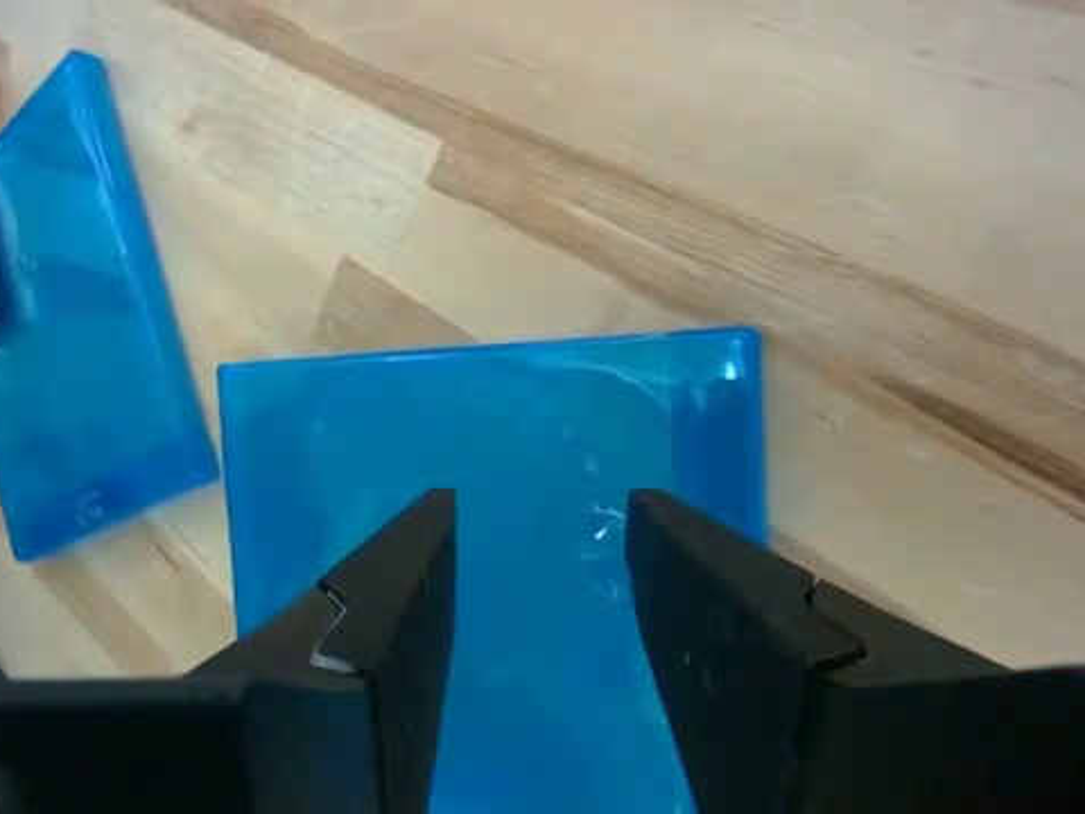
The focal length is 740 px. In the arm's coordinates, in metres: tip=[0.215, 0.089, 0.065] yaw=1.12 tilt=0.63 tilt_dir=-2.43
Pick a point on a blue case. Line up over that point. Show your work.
Blue case: at (91, 414)
Spot straight below the gripper: (705, 460)
Offset right in the image: about -0.238 m
Offset up in the image: about -0.007 m, after correcting for the viewing angle (in raw pixels, the point is above the landing spot)
Image right, in the arm's axes = (cos(yaw), sin(yaw)) = (cos(1.12), sin(1.12)) = (0.436, 0.900)
Image up, in the arm's axes = (-sin(yaw), cos(yaw)) = (-0.900, 0.436)
Move = offset right * image right + offset up * image up = -0.238 * (0.436, 0.900) + (-0.007) * (-0.900, 0.436) = (-0.097, -0.217) m
New position = tip + move = (0.215, 0.089) + (-0.097, -0.217) = (0.118, -0.128) m
Distance to move = sqrt((-0.097)^2 + (-0.217)^2) = 0.238 m
Lined up to begin with (within 0.02 m)? 0.238 >= 0.02, so no
